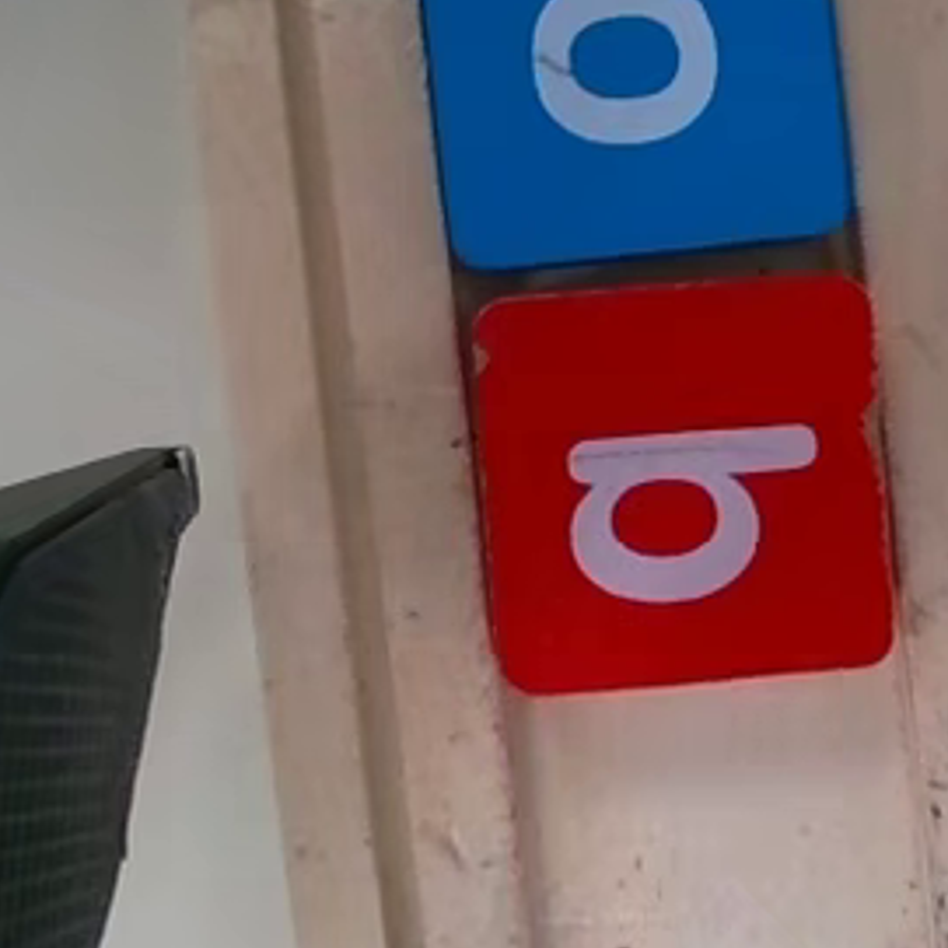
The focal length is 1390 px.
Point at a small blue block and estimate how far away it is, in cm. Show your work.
Pixel: (631, 33)
Edges: (433, 73), (833, 31)
Apparent span = √((833 - 433)² + (73 - 31)²) = 402 px
Actual span ≈ 3.1 cm
Depth = focal length · actual span / apparent span = 1390 · 3.1 / 402 = 10.7 cm
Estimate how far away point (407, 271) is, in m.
0.11
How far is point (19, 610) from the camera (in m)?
0.07
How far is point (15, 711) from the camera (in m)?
0.07
